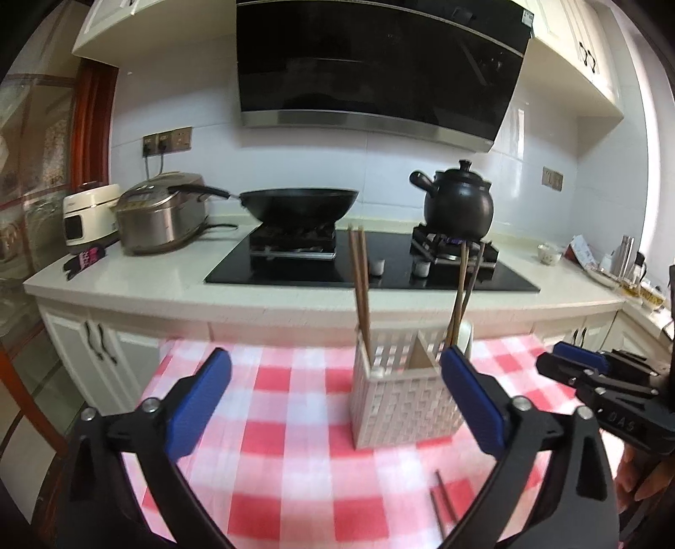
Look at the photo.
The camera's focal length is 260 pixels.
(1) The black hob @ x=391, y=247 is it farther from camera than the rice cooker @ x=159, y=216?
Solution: Yes
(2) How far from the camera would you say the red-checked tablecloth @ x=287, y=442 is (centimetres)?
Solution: Approximately 28.2 centimetres
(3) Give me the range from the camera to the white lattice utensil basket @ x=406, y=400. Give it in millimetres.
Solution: Approximately 234 millimetres
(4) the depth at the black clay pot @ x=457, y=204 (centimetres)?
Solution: Approximately 60.8 centimetres
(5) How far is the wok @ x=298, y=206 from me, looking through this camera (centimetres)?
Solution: Approximately 54.9 centimetres
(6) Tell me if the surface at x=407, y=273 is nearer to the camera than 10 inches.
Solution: No
